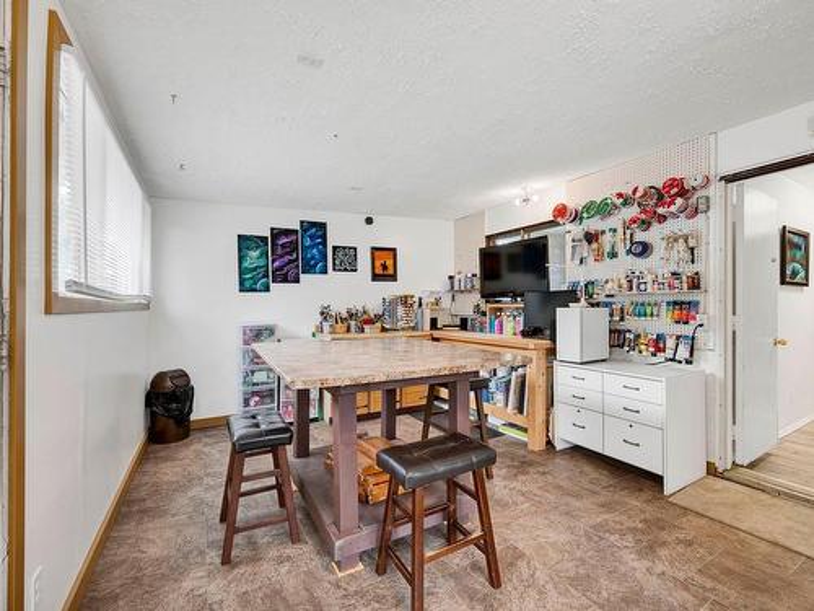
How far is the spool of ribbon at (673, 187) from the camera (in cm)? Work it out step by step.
Edge pixels: (660, 187), (687, 187)
Actual span: about 19.8 cm
Span in pixels = 687 - 660 = 27 px
Focal length: about 410 px
Depth = focal length * actual span / span in pixels = 410 * 19.8 / 27 = 300.7 cm
